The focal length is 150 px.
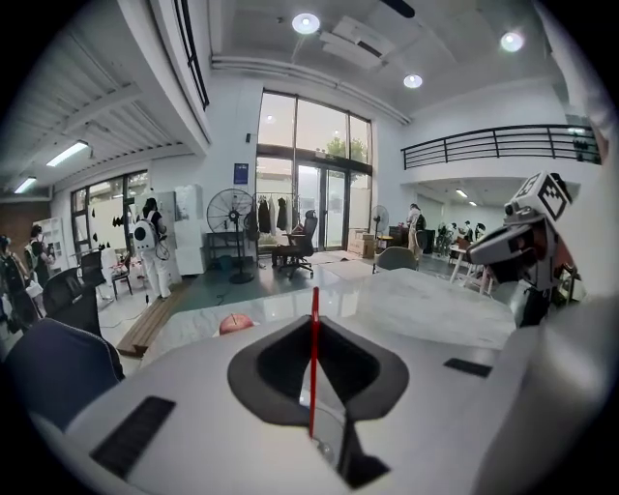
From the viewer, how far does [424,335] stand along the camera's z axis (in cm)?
30.0

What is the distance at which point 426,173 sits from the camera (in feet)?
11.829

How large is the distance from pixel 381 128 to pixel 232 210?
5157 mm

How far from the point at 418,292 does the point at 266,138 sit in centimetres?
397.1

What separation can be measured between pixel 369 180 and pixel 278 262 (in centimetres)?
379.1

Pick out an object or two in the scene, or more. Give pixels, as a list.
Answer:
- thin red stick [314, 357]

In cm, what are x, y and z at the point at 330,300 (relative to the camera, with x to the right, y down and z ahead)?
(6.4, 19.0, 50.3)

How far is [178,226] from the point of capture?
2026 millimetres

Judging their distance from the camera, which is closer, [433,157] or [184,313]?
[184,313]

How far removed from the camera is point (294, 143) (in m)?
3.172

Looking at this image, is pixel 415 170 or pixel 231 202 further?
pixel 415 170

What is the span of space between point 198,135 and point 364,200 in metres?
4.438

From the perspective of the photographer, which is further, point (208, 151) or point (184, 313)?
point (208, 151)

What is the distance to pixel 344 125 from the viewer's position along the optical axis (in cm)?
361.8

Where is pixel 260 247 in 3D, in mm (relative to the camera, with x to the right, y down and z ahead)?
(-1271, -6, 3472)

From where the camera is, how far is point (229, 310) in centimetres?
40.9

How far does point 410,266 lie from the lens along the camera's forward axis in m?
1.325

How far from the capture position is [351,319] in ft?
1.299
